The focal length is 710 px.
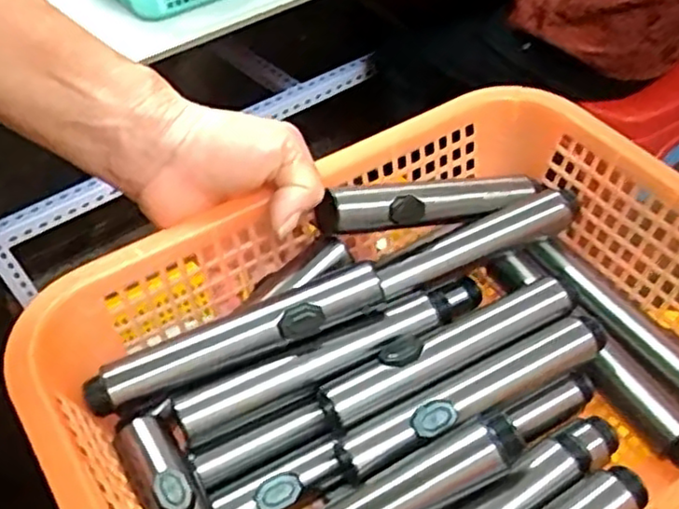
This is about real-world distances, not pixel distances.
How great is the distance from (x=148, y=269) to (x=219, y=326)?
0.148ft

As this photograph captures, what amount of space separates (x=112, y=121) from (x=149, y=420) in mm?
144

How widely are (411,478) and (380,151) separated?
0.585ft

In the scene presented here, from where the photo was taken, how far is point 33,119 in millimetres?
346

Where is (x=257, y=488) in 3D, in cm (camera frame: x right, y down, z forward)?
(-3.8, 10.9, 33.3)

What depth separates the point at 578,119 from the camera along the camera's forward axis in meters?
0.412

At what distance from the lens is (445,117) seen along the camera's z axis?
1.375ft

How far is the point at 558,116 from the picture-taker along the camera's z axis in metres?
0.419

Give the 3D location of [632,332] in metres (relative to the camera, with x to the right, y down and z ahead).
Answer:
(0.166, 0.044, 0.402)

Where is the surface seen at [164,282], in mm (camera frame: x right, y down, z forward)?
(-88, 14, 359)

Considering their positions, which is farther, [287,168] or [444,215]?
[444,215]

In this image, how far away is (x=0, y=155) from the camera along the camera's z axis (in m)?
1.730

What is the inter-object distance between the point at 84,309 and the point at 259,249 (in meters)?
0.096

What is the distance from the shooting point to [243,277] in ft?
1.328

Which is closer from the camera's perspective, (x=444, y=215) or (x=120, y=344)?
(x=120, y=344)

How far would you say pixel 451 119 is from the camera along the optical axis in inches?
16.58

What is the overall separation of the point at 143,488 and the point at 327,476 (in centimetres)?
8.5

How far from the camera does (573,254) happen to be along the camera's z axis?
0.433m

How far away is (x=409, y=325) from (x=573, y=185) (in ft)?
0.458

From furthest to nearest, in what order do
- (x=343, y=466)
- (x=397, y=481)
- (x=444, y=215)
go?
(x=444, y=215), (x=343, y=466), (x=397, y=481)

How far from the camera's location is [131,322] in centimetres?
35.7

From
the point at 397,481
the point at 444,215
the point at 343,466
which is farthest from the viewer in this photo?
the point at 444,215

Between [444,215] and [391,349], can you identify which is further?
[444,215]
